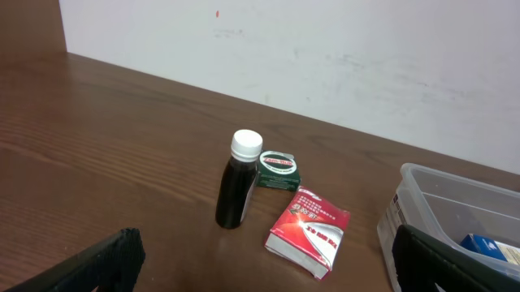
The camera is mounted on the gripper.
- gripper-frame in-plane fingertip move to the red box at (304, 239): right: 4.3 cm / down: 13.1 cm
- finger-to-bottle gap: 17.3 cm
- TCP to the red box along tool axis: 12.8 cm
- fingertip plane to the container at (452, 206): 19.0 cm
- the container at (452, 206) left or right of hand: right
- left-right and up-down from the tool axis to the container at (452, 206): right: 23.7 cm / down: 13.8 cm
